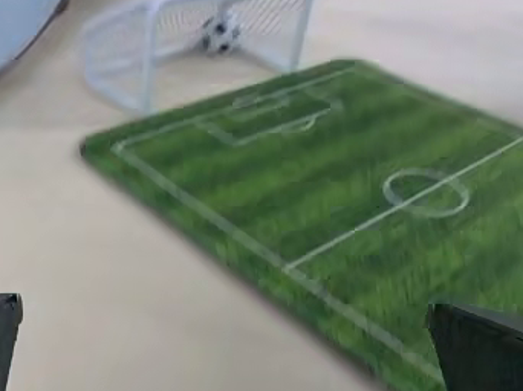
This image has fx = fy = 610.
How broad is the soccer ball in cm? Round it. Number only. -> 2
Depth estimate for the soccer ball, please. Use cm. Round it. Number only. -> 36
